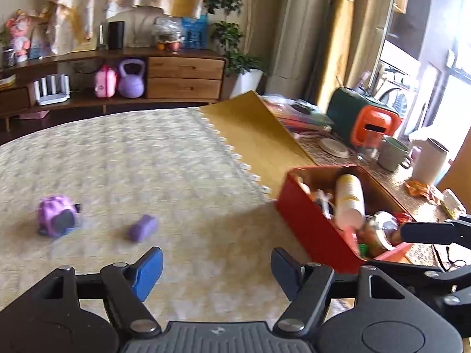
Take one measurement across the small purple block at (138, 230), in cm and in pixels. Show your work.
Actual size ≈ 4.4 cm
Opposite edges: (128, 240), (155, 217)
Size in the image = √((155 - 128)² + (240 - 217)²) = 35 px
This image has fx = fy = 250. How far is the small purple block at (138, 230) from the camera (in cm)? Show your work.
Distance from the camera = focal length × actual size / size in the image = 250 × 4.4 / 35 = 31.4 cm
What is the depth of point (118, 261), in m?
0.27
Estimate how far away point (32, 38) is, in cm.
122.0
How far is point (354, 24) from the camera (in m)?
1.25
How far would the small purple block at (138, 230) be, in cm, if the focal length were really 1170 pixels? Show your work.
Distance from the camera = focal length × actual size / size in the image = 1170 × 4.4 / 35 = 147.1 cm
